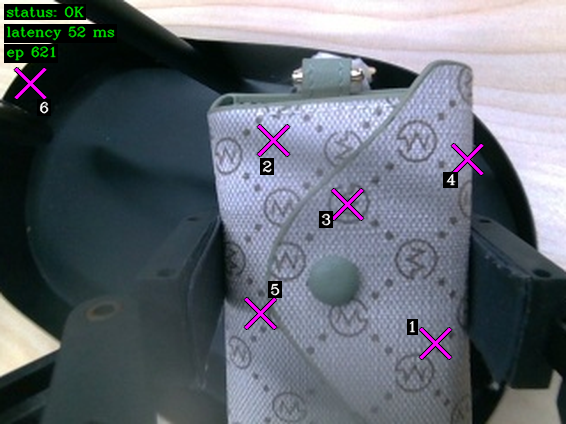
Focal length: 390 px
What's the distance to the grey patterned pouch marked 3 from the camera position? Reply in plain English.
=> Estimated at 7.8 cm.
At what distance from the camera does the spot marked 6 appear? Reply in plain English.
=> The camera is 24.0 cm from the spot marked 6.
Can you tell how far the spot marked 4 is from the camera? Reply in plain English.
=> That's 7.6 cm.
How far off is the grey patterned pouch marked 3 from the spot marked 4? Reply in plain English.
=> Estimated: 2.6 cm.
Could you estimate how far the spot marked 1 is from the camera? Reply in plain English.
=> 8.0 cm.
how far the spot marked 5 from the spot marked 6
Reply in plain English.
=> Looks like 23.6 cm.
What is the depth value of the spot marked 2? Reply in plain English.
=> The depth is 8.1 cm.
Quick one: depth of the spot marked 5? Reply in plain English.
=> Maybe 8.6 cm.
